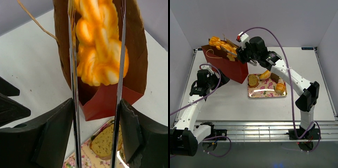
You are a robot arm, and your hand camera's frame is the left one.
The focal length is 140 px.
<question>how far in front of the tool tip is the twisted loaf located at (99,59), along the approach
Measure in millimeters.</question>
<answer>Approximately 44 mm</answer>
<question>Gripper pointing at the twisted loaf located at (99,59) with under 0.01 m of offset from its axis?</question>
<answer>Nope</answer>
